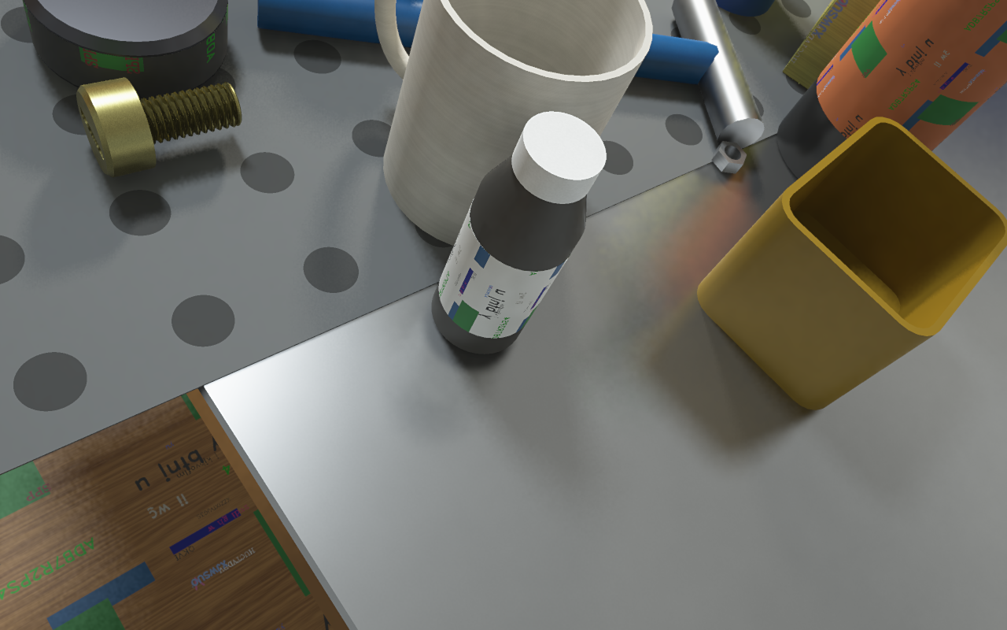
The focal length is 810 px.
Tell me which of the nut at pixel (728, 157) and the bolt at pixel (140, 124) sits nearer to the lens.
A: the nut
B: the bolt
B
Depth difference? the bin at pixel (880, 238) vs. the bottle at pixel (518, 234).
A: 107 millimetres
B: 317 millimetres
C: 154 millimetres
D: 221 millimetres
C
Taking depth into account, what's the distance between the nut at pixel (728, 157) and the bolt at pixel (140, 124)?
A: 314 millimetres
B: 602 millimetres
A
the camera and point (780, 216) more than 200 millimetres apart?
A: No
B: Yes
B
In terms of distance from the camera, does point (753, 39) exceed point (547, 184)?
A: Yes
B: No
A
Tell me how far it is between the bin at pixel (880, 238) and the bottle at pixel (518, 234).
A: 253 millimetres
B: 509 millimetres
A
